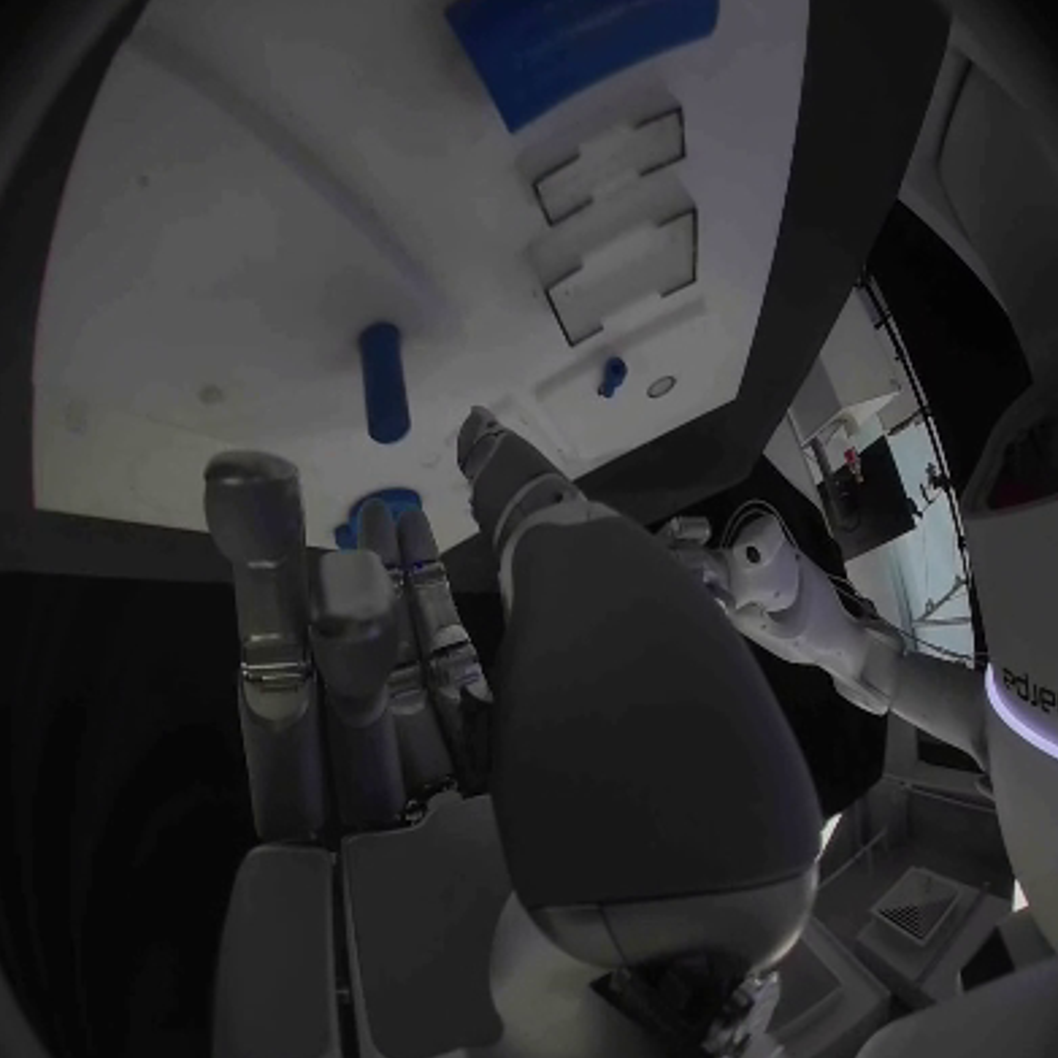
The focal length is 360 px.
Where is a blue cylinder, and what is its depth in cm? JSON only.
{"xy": [380, 345], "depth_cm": 11.9}
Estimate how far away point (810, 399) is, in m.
1.14
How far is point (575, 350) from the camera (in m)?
0.19
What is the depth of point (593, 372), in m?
0.21
